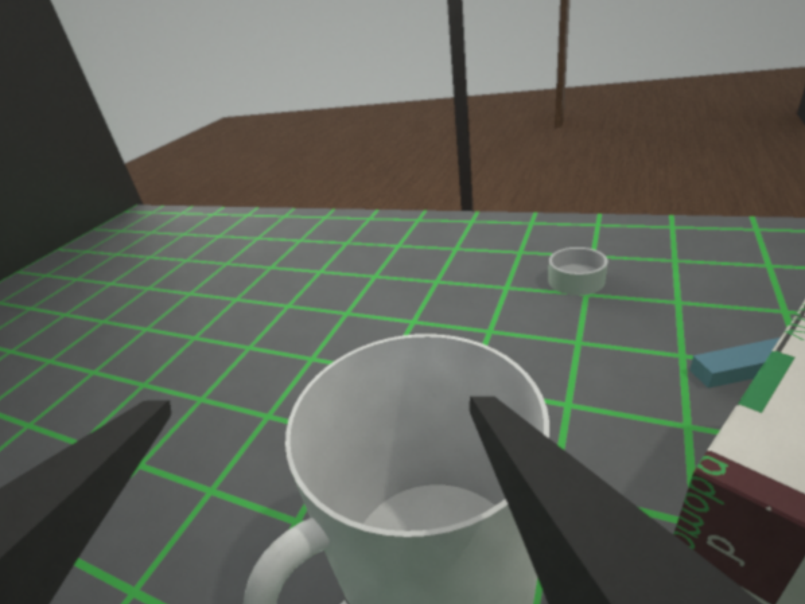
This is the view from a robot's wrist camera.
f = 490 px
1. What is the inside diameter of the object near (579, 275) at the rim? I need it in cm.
3.6
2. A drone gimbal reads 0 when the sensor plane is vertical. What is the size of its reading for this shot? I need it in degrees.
34
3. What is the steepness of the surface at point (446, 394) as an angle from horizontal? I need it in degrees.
89
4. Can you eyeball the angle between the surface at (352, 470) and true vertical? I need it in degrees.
1
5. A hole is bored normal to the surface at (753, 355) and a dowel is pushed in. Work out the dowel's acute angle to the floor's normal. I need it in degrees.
0
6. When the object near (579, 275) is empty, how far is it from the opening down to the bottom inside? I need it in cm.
1.4
